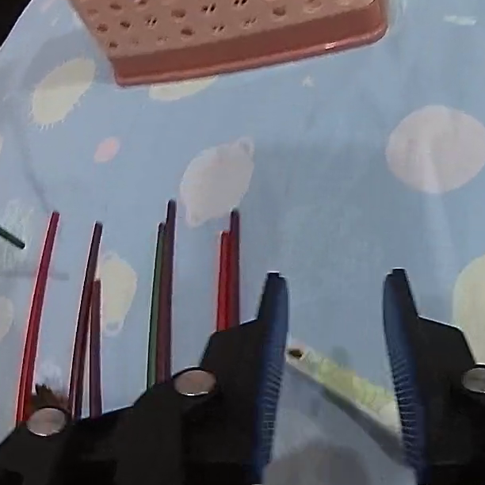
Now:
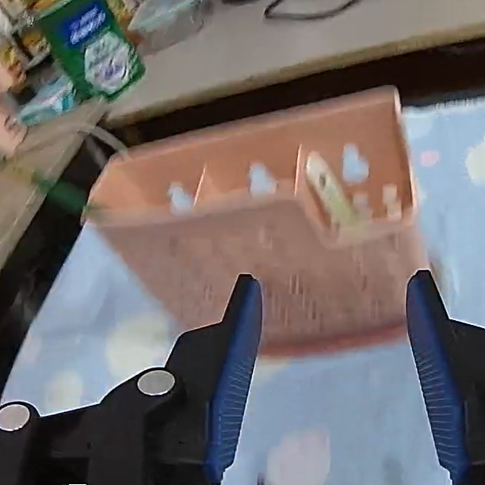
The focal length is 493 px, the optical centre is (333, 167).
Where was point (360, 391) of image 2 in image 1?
[291, 97]
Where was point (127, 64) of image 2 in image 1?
out of view
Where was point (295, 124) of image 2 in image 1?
out of view
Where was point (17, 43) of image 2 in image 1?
out of view
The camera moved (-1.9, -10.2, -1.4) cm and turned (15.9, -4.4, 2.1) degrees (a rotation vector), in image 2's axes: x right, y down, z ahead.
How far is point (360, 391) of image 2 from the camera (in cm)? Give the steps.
In image 1: (291, 97)
Lens distortion: too large to triangulate
Depth ≈ 28.0 cm
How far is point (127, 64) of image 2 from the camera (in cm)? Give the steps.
In image 1: out of view, so can't triangulate
Depth ≈ 73.7 cm
